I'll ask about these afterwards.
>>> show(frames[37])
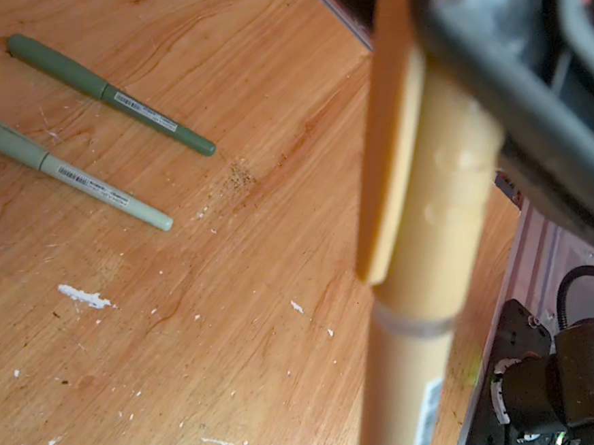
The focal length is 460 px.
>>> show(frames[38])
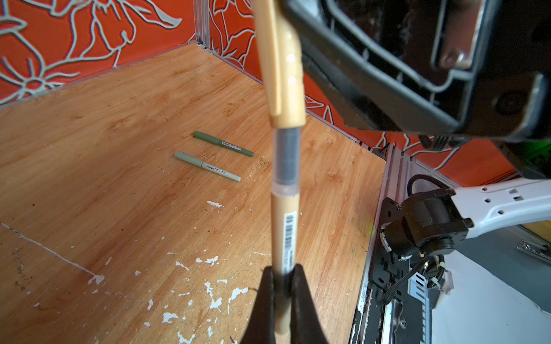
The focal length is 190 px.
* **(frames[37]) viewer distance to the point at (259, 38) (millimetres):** 450
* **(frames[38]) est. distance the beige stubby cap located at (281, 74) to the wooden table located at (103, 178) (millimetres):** 411
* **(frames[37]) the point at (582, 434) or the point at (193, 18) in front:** point at (582, 434)
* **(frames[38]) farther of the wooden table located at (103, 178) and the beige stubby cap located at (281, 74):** wooden table
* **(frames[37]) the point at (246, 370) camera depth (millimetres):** 322
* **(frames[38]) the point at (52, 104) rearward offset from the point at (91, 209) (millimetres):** 81
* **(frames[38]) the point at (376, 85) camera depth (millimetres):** 68
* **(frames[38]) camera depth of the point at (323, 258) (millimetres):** 357
